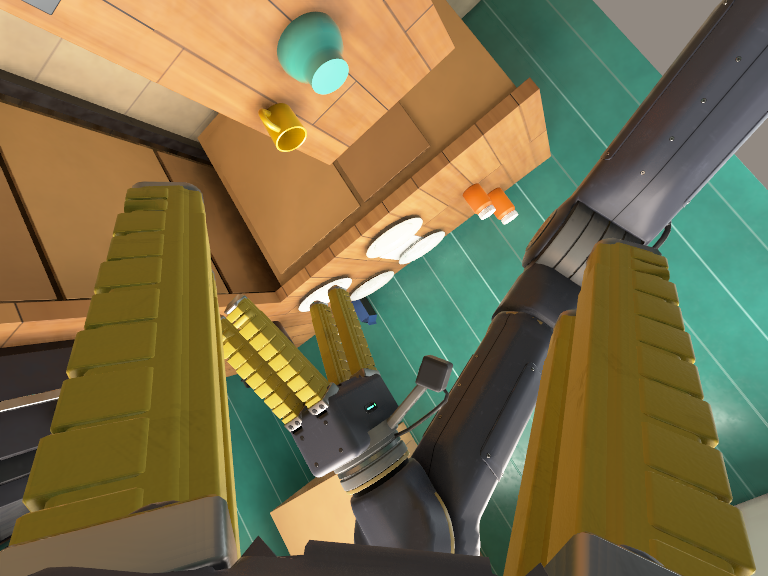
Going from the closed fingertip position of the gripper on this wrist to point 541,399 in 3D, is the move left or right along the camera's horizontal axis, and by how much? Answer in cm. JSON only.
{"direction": "right", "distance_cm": 4.3}

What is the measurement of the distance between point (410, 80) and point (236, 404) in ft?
6.369

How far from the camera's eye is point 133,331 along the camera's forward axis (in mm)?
78

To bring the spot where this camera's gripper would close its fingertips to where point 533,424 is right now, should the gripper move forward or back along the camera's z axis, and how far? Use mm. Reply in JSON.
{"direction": "back", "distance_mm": 23}

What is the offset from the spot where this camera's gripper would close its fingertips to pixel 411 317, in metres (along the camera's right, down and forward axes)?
(0.148, 0.170, 2.195)

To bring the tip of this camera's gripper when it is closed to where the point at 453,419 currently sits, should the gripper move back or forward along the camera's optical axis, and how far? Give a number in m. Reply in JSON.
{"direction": "forward", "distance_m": 0.234}

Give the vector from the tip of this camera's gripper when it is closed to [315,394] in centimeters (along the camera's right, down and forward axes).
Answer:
(-5.8, 9.1, 18.8)

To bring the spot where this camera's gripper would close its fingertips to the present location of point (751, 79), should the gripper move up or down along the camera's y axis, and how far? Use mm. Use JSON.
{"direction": "up", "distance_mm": 168}

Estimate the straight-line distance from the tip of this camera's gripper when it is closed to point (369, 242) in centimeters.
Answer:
147.7

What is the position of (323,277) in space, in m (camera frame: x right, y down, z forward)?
(-0.238, -0.041, 1.674)

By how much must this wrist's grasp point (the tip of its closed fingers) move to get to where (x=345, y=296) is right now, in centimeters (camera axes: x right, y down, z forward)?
(-4.5, 1.7, 30.6)

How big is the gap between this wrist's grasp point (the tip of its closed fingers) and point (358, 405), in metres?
0.236

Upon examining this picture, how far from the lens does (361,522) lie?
340 mm

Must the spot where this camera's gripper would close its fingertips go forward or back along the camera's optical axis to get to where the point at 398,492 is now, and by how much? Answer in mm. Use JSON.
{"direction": "forward", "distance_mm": 186}

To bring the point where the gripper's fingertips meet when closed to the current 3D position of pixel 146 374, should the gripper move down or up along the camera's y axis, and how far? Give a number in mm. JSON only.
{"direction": "down", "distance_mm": 22}

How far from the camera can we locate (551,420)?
4.46 inches

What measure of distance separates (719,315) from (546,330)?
184.3 cm

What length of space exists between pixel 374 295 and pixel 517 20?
1571mm

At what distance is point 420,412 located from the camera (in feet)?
7.644

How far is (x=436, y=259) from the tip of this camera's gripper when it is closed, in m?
2.155
